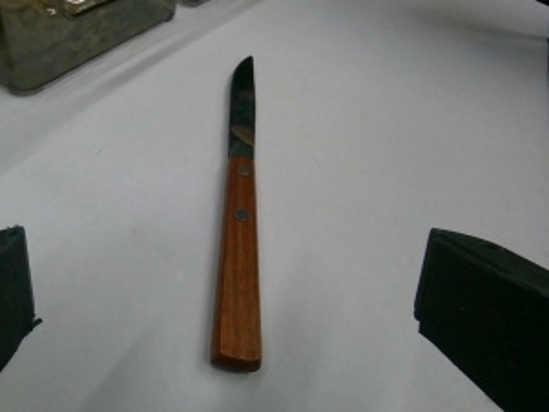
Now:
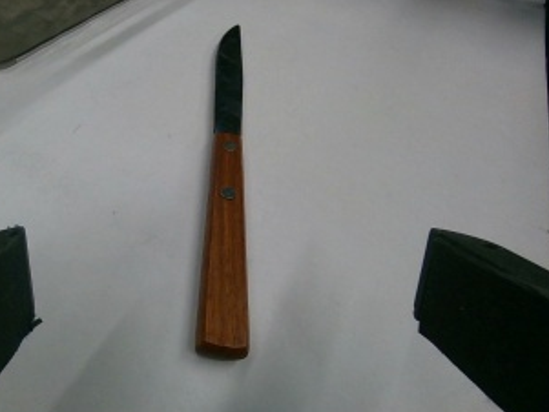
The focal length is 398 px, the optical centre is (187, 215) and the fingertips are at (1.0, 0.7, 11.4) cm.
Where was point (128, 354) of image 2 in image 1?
[147, 365]
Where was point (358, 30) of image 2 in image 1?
[366, 61]
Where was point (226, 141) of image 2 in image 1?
[239, 165]
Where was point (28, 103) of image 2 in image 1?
[54, 127]
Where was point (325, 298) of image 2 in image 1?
[333, 314]
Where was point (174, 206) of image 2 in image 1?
[190, 226]
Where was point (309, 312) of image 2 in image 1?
[317, 328]
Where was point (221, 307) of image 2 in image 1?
[235, 321]
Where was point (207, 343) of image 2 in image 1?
[222, 355]
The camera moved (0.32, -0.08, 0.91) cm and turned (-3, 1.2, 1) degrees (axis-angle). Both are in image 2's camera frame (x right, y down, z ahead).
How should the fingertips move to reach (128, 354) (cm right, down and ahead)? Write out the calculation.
Match in image 1: (147, 365)
Lens distortion: small
Without the rotation = (147, 365) rotated by (3, -1.2, -1) degrees = (142, 343)
Disparity in x = 142 - 128 = 14 px
Pixels from centre = 142 - 187 = -45 px
Depth = (focal length × move right - pixels from centre × move ahead) / disparity = (398 × 0.32 - (-45) × 0.91) / 14 = (127.36 - (-40.95)) / 14 = 168.31 / 14 = 12.0 cm
Right of the camera = (x - centre x) × depth / focal length = (128 - 187) × 12.0 / 398 = -1.8 cm
Down from the camera = (y - centre y) × depth / focal length = (354 - 215) × 12.0 / 398 = 4.2 cm
From the fingertips = (right, down, depth) - fingertips = (-1.8, 4.2, 12.0) - (1.0, 0.7, 11.4) = (-2.8, 3.5, 0.6) cm
Between the fingers? no
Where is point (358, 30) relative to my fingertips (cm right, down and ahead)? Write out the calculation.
Match in image 1: (366, 61)
Lens distortion: small
Without the rotation = (366, 61) rotated by (3, -1.2, -1) degrees = (357, 35)
Disparity in y = 35 - 30 = 5 px, too small to triangulate
Estimated depth ≈ 27.9 cm
Right of the camera ≈ 12.1 cm
Down from the camera ≈ -13.1 cm
From the fingertips = (right, down, depth) - fingertips = (12.1, -13.1, 27.9) - (1.0, 0.7, 11.4) = (11.1, -13.8, 16.5) cm
Between the fingers? no
